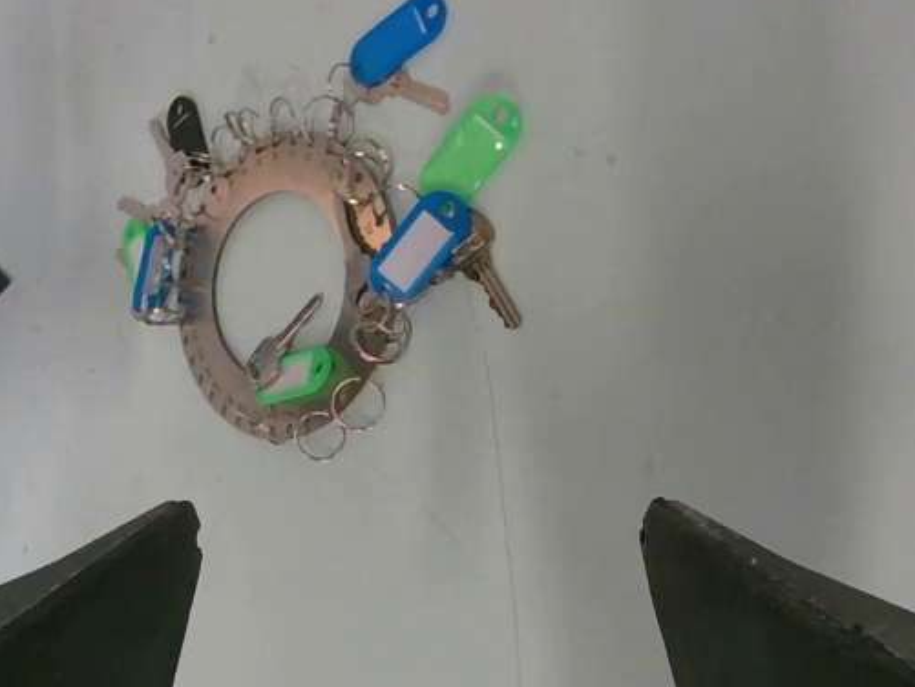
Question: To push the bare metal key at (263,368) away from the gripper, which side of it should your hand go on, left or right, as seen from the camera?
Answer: right

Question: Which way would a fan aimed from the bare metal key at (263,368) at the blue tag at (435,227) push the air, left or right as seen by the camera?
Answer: right

